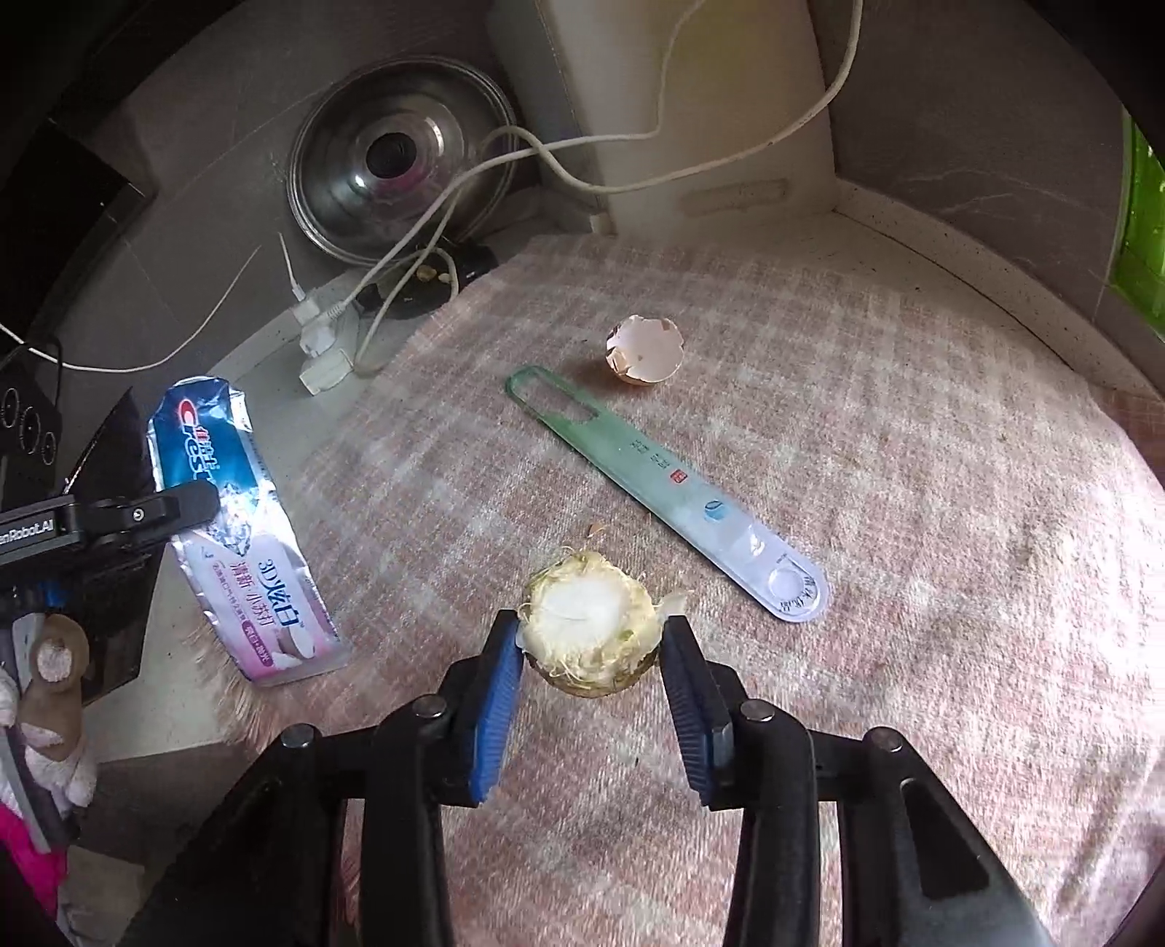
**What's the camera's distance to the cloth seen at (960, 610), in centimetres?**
~13 cm.

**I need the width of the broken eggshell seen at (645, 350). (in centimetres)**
~4 cm.

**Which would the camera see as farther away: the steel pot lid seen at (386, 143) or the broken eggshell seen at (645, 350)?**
The steel pot lid.

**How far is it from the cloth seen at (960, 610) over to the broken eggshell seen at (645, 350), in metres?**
~0.20 m.

